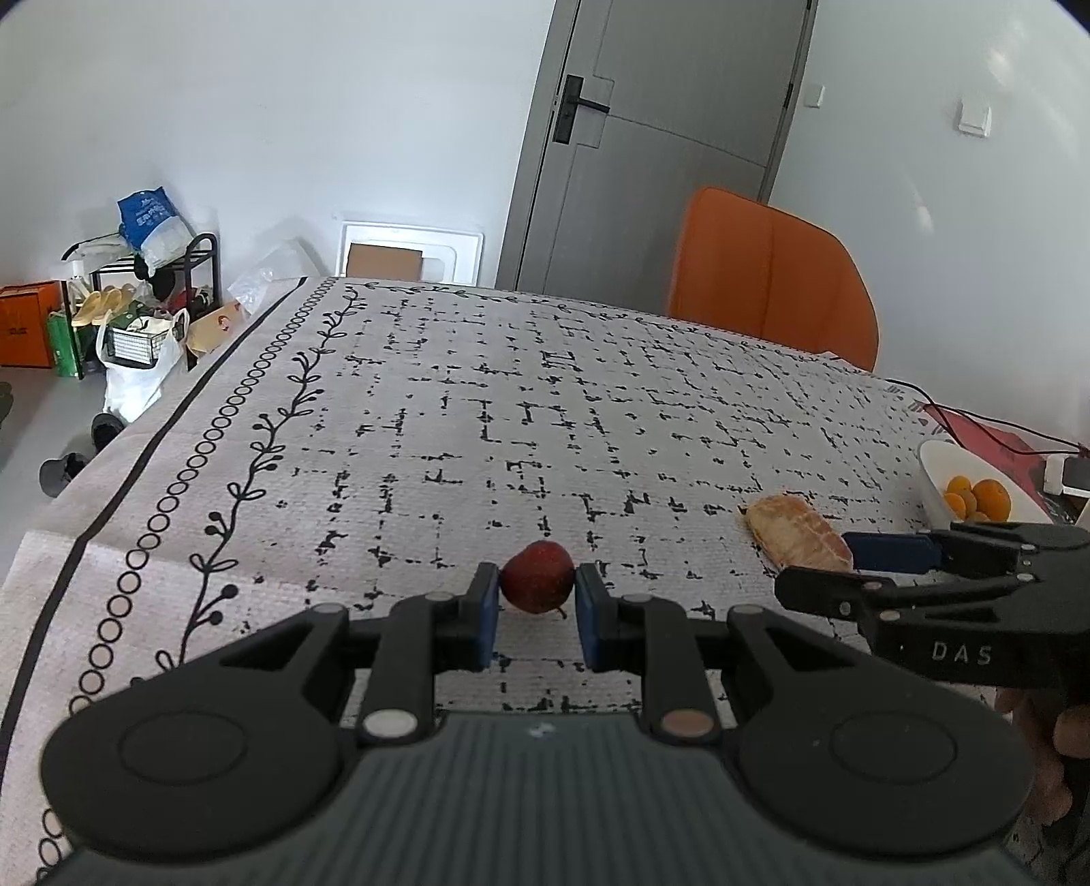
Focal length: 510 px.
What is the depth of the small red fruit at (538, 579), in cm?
15.0
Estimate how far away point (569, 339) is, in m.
0.397
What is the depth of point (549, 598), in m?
0.145
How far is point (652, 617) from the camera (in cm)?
9.5
